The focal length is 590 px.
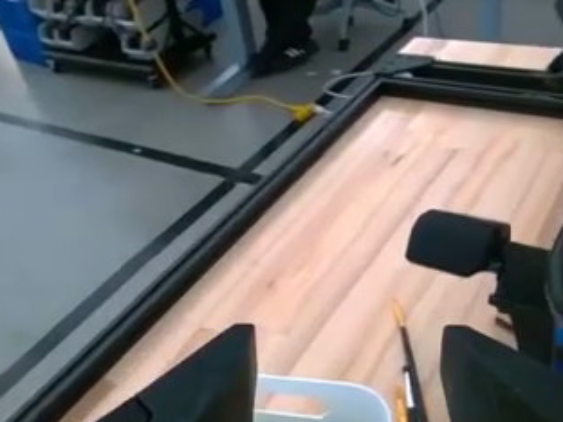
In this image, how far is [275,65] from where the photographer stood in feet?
9.939

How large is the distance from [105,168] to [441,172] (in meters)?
2.082

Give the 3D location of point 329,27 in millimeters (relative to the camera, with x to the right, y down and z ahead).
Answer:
(268, -1014, 3323)

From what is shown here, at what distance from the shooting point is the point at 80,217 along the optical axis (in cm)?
220.7

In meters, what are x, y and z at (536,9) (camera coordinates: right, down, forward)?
(1.310, -1.029, 3.023)

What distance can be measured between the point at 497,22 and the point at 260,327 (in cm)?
217.9

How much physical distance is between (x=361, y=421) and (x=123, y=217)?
195.0 cm

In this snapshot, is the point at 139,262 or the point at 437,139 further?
the point at 139,262

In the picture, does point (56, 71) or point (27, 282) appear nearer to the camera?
point (27, 282)

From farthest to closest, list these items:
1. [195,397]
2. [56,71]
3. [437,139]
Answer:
[56,71] → [437,139] → [195,397]

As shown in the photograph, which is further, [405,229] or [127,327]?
[405,229]

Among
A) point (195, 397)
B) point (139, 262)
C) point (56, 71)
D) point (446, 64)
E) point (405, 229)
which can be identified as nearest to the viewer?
point (195, 397)

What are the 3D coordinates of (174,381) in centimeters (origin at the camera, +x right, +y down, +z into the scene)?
(-1.5, 2.4, 8.0)

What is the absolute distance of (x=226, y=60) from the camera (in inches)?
124.87

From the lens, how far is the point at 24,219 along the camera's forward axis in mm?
2260

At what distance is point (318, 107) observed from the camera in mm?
2604

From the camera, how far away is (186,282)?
513 mm

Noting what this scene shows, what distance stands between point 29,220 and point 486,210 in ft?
6.737

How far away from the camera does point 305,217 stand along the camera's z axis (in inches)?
22.52

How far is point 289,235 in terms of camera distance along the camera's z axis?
552 mm

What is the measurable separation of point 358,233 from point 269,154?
6.024 ft

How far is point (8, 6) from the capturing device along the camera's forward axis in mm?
3407

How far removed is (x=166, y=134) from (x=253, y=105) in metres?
0.415
